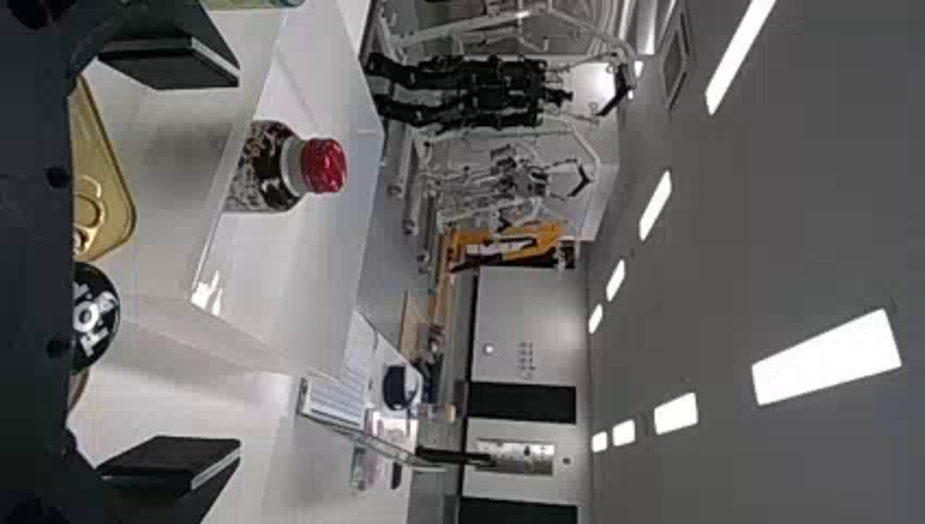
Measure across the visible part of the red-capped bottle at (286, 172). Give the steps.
Actual span ≈ 6.6 cm
Edge pixels: (284, 211), (289, 128)
Span in the image = √((289 − 284)² + (211 − 128)²) = 83 px
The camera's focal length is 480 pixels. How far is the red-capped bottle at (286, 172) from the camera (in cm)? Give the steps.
Depth = focal length × actual span / span in the image = 480 × 6.6 / 83 = 38.2 cm
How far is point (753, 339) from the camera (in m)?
3.332
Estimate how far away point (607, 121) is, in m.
6.766
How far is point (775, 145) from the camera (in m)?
3.176
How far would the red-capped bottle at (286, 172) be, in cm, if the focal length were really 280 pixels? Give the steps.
Depth = focal length × actual span / span in the image = 280 × 6.6 / 83 = 22.3 cm
